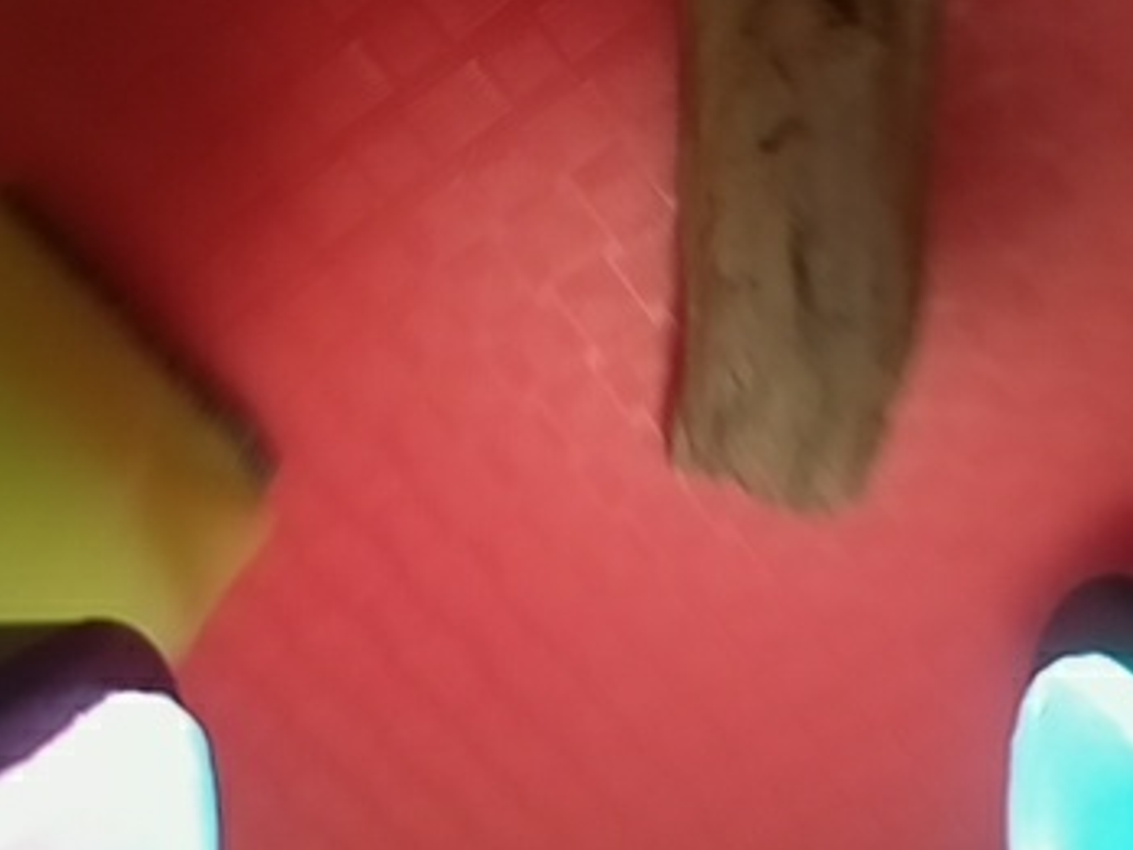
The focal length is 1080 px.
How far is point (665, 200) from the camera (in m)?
0.107
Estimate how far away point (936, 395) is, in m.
0.113
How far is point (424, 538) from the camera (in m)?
0.120
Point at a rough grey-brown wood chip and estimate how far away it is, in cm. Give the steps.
Pixel: (802, 239)
Endpoints: (678, 151), (929, 159)
Apparent size = √((929 - 678)² + (159 - 151)²) = 251 px
Physical size ≈ 2.3 cm
Distance from the camera = focal length · physical size / apparent size = 1080 · 2.3 / 251 = 9.9 cm
